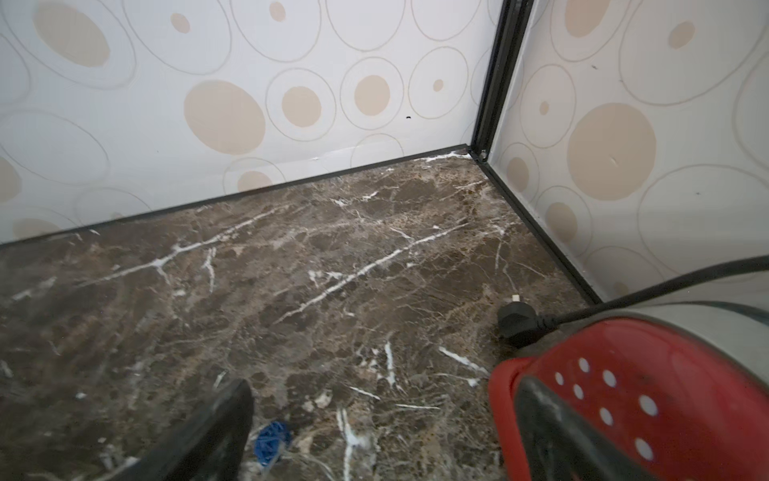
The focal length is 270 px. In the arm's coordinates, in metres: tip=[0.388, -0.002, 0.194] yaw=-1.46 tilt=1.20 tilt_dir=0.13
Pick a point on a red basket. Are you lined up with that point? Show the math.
Red basket: pixel (625, 395)
Where the gripper would land if it went straight down: (394, 454)
Offset right in the picture ≈ 0.100 m
Offset up in the picture ≈ 0.005 m
Picture right, in the arm's axes = (cos(yaw), sin(yaw)) = (cos(-1.46), sin(-1.46)) = (0.111, -0.994)
Picture up, in the arm's axes = (-sin(yaw), cos(yaw)) = (0.994, 0.111)
Move = offset right × picture right + offset up × picture up = 0.100 × (0.111, -0.994) + 0.005 × (0.994, 0.111) = (0.016, -0.099) m
Target = tip + move = (0.388, -0.002) + (0.016, -0.099) = (0.404, -0.101) m
Length of the move = √(0.016² + (-0.099)²) = 0.100 m
Lined up (within 0.02 m)? 0.100 ≥ 0.02, so no
